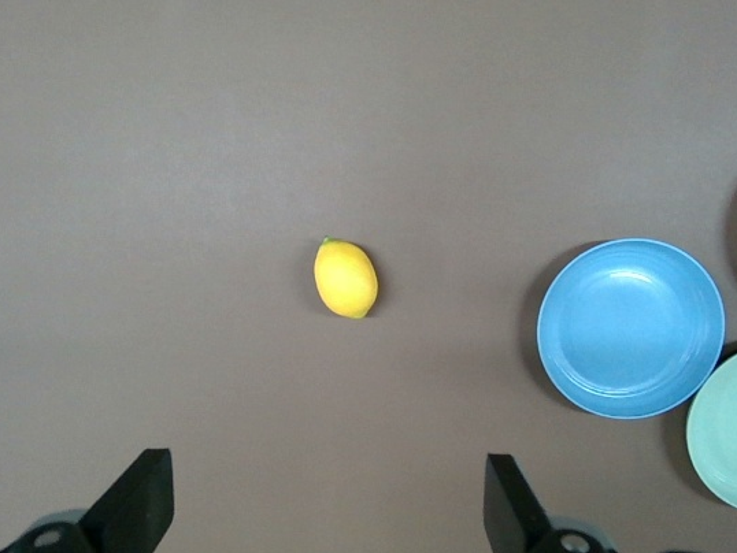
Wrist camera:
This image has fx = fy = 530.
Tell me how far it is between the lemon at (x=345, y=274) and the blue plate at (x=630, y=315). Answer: 31.8 cm
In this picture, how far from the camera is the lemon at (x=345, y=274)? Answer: 55.5 cm
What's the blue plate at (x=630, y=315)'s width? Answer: 19.6 cm
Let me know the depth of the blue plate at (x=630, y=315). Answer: 58.3 cm
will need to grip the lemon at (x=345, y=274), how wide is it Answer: 6.9 cm
